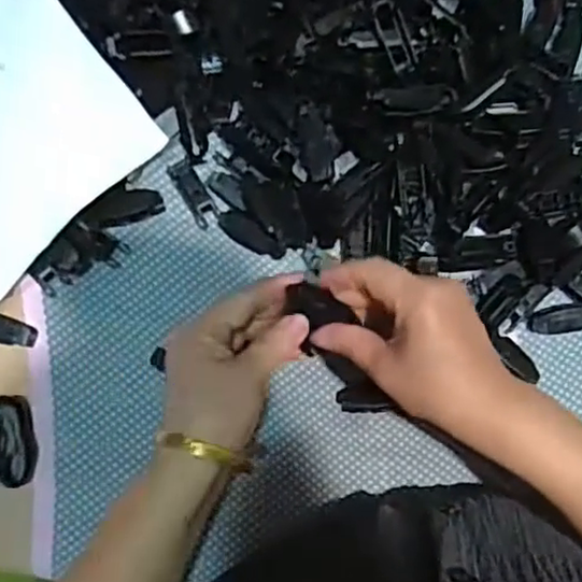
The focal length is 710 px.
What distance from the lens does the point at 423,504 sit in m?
0.423

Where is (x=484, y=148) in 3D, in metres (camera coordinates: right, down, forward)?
(0.133, -0.096, 0.485)

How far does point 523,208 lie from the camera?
1.583ft

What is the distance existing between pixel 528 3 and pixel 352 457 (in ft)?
1.153

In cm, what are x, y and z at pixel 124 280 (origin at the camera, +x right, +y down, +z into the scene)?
(-11.4, -0.5, 51.0)

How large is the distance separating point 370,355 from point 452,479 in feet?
0.490

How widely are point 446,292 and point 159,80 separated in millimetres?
252

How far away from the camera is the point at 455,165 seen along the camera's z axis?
47.1 cm

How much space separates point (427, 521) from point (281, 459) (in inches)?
4.99

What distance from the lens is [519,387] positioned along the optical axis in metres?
0.364

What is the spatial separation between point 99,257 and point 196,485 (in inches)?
8.05

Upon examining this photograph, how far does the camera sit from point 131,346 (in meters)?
0.511

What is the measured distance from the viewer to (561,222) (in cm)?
48.2

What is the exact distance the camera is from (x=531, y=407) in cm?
36.2

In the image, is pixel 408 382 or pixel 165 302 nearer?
pixel 408 382

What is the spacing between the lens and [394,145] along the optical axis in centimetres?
47.4

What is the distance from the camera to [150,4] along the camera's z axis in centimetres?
49.4

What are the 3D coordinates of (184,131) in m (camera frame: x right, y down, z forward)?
(-0.070, -0.105, 0.503)

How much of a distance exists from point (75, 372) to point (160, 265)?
9.4cm

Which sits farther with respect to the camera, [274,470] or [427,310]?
[274,470]

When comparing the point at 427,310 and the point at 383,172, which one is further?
the point at 383,172
